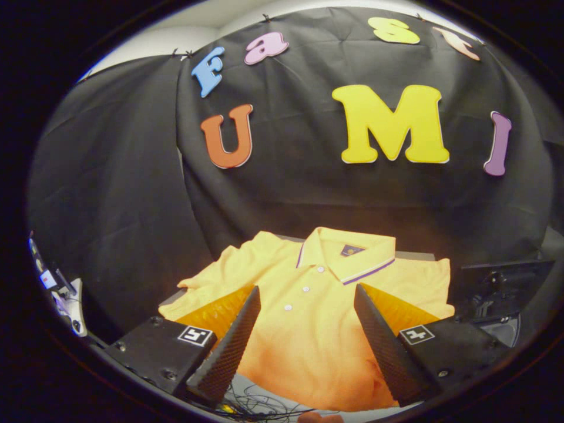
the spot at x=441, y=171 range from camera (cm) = 43.9
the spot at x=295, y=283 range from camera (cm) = 24.6
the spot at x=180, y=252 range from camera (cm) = 87.2
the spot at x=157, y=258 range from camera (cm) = 76.7
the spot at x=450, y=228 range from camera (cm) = 49.3
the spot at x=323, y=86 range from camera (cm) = 49.7
